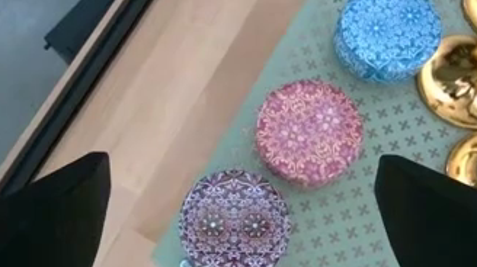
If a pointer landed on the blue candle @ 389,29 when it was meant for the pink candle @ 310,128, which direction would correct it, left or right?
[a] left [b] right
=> [a] left
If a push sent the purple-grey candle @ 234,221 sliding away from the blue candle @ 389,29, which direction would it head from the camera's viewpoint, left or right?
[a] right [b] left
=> [b] left
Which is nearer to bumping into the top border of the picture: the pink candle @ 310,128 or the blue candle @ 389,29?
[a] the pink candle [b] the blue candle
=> [b] the blue candle
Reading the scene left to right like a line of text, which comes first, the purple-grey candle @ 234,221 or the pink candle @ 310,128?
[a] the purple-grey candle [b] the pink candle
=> [a] the purple-grey candle
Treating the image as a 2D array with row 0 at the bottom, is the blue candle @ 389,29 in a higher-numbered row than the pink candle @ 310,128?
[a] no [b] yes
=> [b] yes
